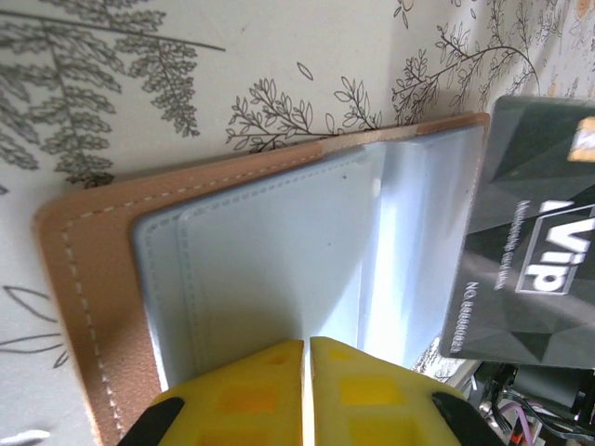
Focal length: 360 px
depth to the point at x=580, y=74 (millimeters):
273
camera range to the point at x=187, y=334 (millimeters):
69
measured depth of the point at x=546, y=296 (millimeters):
112
camera-to-point at x=376, y=145 distance (millimeters):
99
depth at the point at x=422, y=234 (millimeters):
126
the point at x=297, y=356 camera distance (millimeters):
79
